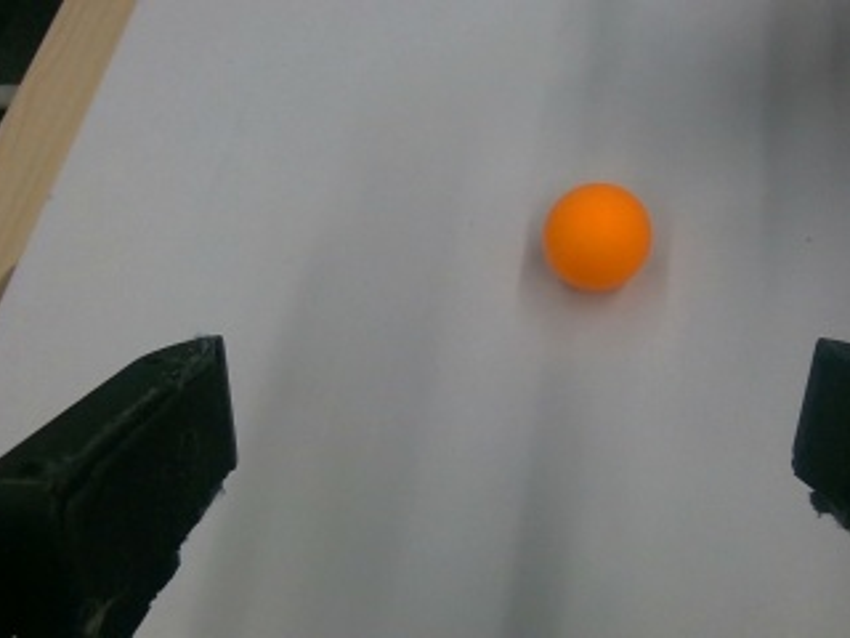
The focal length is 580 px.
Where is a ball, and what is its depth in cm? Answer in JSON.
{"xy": [598, 237], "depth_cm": 20.5}
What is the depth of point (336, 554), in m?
0.22
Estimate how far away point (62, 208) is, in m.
0.32
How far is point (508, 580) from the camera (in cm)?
20.6
